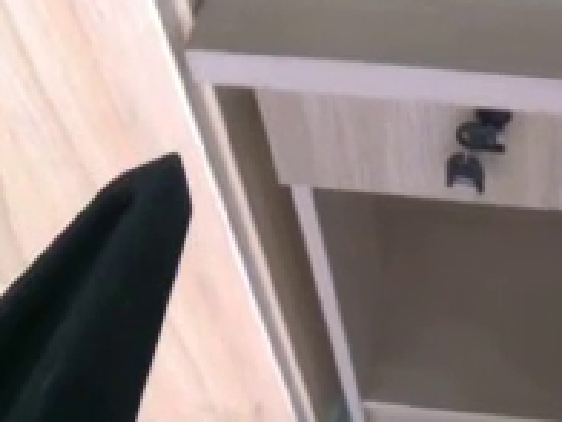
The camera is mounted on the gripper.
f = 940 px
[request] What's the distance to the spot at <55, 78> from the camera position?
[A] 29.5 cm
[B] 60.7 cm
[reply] [B]
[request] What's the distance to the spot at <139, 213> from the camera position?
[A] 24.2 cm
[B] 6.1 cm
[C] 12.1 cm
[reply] [C]
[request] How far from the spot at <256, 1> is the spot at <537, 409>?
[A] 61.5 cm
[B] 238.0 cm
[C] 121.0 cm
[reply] [A]
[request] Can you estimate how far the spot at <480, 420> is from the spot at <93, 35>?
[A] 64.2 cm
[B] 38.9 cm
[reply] [A]
